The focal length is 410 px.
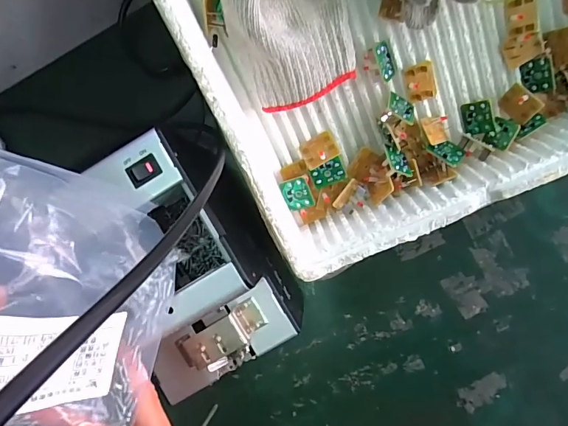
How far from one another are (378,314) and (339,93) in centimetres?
21.1

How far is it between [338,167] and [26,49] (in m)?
0.32

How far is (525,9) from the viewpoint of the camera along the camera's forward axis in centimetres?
31.7

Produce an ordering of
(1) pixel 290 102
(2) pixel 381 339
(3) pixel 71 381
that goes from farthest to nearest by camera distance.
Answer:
(2) pixel 381 339, (1) pixel 290 102, (3) pixel 71 381

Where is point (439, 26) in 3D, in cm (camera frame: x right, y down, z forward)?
(12.3, -14.8, 32.8)

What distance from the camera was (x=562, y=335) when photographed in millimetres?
383

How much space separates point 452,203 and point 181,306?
22.1 centimetres

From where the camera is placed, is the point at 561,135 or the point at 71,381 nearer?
the point at 71,381

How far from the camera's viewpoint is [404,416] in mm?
399

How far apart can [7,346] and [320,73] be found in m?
0.26

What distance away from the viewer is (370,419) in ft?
1.31

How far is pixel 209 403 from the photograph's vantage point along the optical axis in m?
0.41

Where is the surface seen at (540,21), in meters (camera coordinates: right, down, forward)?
(0.204, -0.153, 0.329)

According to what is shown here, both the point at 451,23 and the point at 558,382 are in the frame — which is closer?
the point at 451,23

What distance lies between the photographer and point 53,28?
0.39 metres

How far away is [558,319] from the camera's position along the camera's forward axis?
1.262ft

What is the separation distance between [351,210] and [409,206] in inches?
2.04

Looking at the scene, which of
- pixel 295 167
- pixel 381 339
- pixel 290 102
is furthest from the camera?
pixel 381 339

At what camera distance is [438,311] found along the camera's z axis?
0.39 m

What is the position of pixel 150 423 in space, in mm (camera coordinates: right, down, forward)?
(-79, 125, 245)

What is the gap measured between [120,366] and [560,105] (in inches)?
15.64

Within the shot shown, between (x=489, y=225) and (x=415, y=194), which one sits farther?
(x=489, y=225)

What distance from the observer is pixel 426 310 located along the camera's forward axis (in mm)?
395
